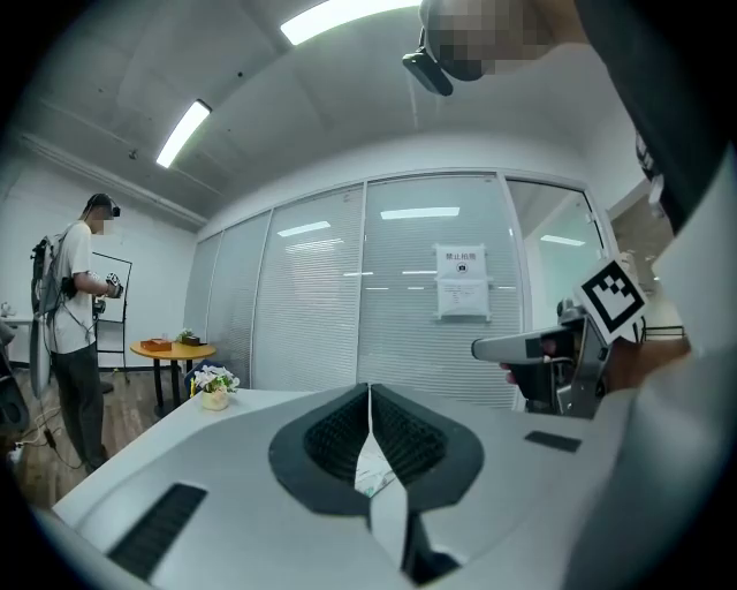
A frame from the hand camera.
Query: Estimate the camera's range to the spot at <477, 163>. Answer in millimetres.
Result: 1107 mm
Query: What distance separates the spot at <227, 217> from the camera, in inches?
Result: 86.0 in
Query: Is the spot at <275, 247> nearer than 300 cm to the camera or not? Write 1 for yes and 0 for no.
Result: 1
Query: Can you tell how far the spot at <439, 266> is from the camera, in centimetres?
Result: 109.6 cm
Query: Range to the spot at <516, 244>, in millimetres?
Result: 948 mm
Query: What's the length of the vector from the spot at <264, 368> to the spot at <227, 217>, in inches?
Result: 95.2 in
